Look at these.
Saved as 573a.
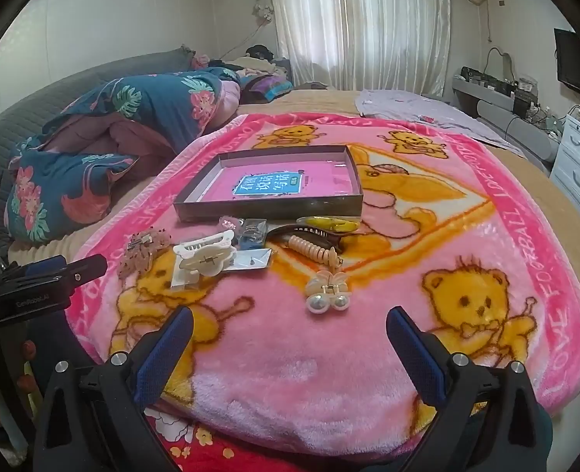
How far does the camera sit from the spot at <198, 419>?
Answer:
Estimated at 19.6 cm.
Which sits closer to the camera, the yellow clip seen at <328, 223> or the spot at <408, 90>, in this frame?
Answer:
The nearer one is the yellow clip seen at <328, 223>.
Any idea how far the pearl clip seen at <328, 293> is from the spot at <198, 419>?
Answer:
About 21.0 cm apart.
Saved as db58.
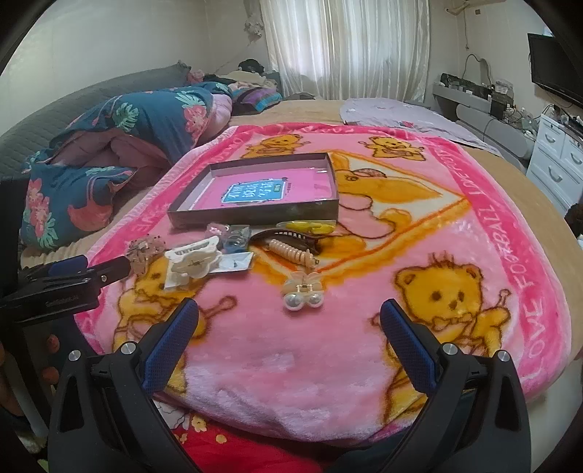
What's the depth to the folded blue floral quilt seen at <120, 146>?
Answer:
The camera is 54.3 cm from the folded blue floral quilt seen at <120, 146>.
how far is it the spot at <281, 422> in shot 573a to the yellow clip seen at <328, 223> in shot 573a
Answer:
Approximately 23.7 cm.
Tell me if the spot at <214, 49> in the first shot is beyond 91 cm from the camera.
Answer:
Yes
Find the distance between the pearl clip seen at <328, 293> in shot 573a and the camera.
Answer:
Approximately 22.4 cm.
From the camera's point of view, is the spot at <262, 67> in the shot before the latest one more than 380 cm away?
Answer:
No
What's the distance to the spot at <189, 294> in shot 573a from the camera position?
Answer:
Approximately 25.5 cm.
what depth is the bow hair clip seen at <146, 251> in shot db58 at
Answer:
The camera is 30.0 cm from the bow hair clip seen at <146, 251> in shot db58.
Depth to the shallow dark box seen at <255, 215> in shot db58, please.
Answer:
34.9 cm from the camera.
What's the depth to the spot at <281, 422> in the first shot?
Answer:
Somewhere near 17.3 cm.
